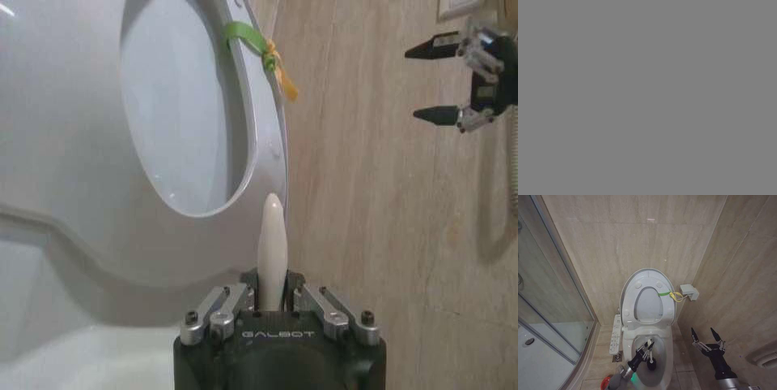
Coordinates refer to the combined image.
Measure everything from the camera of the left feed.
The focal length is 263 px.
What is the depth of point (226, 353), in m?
0.113
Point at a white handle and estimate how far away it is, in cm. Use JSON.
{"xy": [272, 248], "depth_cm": 18.1}
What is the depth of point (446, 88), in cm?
62.5
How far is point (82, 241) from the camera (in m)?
0.243
